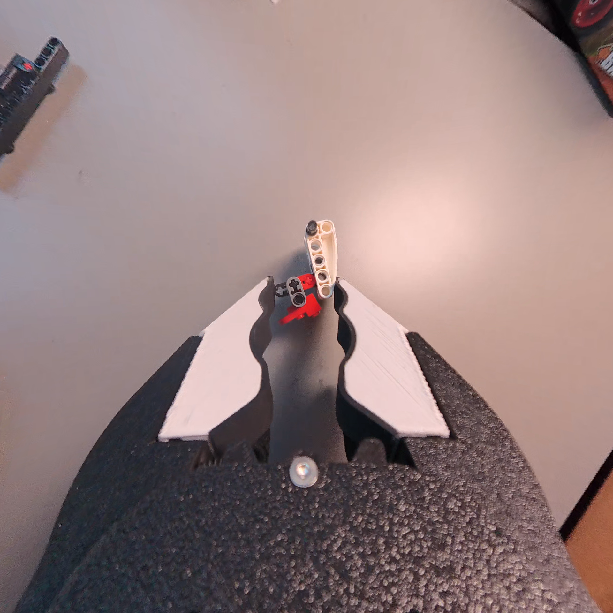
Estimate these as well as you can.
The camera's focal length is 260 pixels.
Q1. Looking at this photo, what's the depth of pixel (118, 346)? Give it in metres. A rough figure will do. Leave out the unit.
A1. 0.16

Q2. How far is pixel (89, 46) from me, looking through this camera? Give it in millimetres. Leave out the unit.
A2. 178

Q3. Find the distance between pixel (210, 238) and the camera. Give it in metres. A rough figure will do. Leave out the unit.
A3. 0.17

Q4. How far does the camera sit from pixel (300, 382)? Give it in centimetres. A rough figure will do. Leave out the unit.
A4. 16

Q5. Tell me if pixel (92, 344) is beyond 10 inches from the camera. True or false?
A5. false

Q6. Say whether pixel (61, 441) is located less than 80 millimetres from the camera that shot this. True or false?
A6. false

